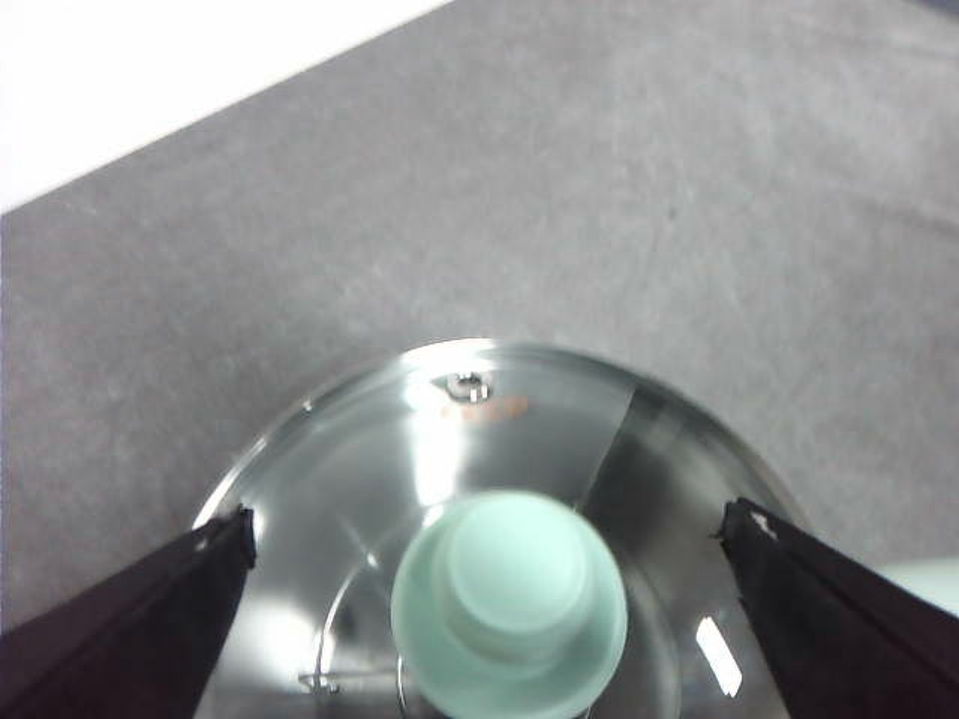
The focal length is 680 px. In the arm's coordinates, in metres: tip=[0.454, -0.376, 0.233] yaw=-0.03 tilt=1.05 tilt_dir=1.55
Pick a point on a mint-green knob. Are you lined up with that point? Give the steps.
Mint-green knob: at (511, 602)
Going straight down, the gripper lands at: (496, 539)
Error right in the image ≈ 0.003 m
Error up in the image ≈ -0.010 m
Image right, in the arm's axes = (cos(yaw), sin(yaw)) = (cos(-0.03), sin(-0.03)) = (1.000, -0.030)
Image up, in the arm's axes = (-sin(yaw), cos(yaw)) = (0.030, 1.000)
Move = error right * image right + error up * image up = 0.003 * (1.000, -0.030) + (-0.010) * (0.030, 1.000) = (0.003, -0.010) m
Goal = tip + move = (0.454, -0.376) + (0.003, -0.010) = (0.457, -0.386) m
Distance to move = sqrt(0.003^2 + (-0.010)^2) = 0.010 m
Lined up (within 0.02 m)? 0.010 < 0.02, so yes
